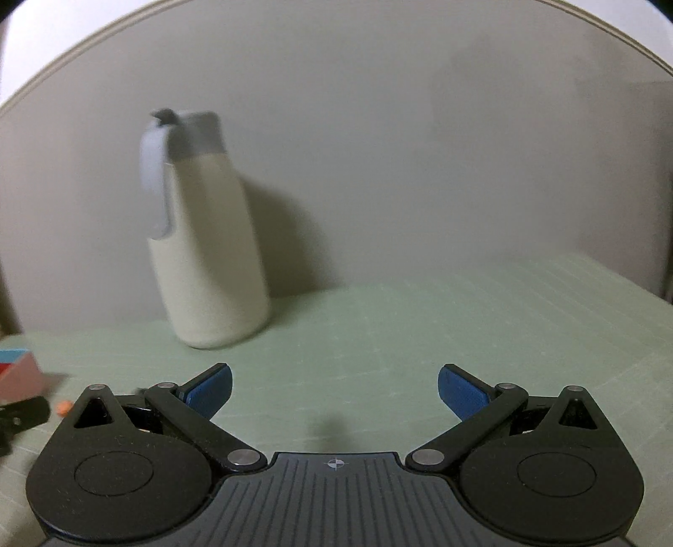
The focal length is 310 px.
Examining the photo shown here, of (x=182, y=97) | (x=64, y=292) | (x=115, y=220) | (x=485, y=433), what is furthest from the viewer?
(x=64, y=292)

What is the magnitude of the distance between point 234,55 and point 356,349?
1.443ft

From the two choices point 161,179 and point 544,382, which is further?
point 161,179

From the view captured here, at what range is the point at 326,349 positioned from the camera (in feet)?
1.025

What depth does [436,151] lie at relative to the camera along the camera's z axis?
418mm

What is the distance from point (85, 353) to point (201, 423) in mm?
444

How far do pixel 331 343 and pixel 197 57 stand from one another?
0.456 m

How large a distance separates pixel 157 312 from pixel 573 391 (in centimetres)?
53.9

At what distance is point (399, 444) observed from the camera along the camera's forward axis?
0.623 feet

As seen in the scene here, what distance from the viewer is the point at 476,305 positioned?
34.6cm

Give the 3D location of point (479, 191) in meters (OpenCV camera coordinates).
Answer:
(0.230, -0.157, 0.440)

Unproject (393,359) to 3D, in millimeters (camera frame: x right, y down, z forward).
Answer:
(55, 62, 280)

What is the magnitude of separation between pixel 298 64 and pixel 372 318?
368 millimetres

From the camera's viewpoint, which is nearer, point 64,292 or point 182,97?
point 182,97

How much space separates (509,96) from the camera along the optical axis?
383 mm

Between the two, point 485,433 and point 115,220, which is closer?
point 485,433

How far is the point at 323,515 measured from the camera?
4.3 cm

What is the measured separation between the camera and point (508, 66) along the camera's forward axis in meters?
0.363

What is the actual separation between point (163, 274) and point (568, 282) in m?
0.520

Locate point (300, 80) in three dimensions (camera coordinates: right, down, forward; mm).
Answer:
(-47, -299, 375)

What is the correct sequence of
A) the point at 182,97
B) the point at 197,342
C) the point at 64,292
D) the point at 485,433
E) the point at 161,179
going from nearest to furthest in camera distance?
1. the point at 485,433
2. the point at 161,179
3. the point at 197,342
4. the point at 182,97
5. the point at 64,292

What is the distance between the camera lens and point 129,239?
1.445ft

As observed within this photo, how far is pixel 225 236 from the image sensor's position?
0.310 meters
